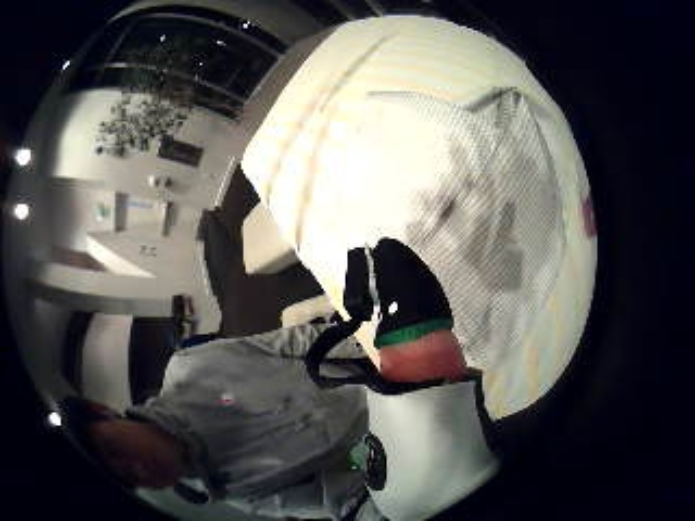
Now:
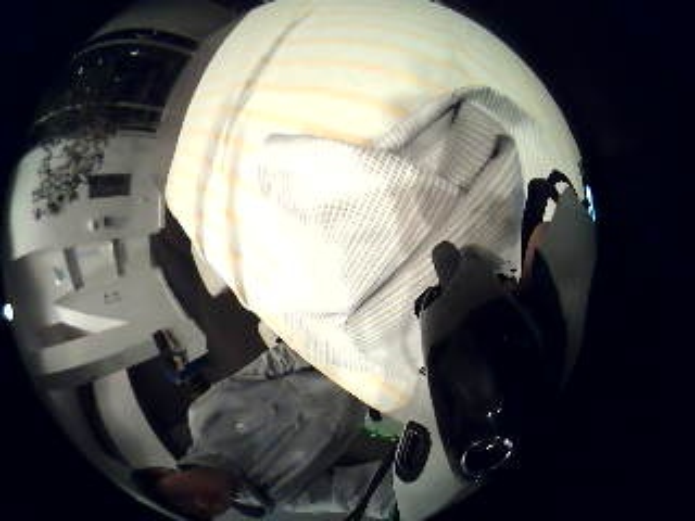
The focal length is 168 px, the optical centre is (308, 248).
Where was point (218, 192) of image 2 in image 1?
[304, 146]
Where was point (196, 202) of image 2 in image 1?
[276, 158]
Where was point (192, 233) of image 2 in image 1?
[263, 183]
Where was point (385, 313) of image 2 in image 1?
[469, 228]
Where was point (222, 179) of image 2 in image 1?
[311, 136]
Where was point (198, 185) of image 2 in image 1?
[283, 144]
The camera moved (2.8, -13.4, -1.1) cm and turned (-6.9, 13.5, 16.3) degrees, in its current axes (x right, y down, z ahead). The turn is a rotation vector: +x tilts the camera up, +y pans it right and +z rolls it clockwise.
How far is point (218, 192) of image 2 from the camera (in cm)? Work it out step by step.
In image 1: (304, 146)
Lens distortion: too large to triangulate
Depth: about 31.3 cm
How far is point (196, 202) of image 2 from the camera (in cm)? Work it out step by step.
In image 1: (276, 158)
Lens distortion: too large to triangulate
Depth: about 37.2 cm
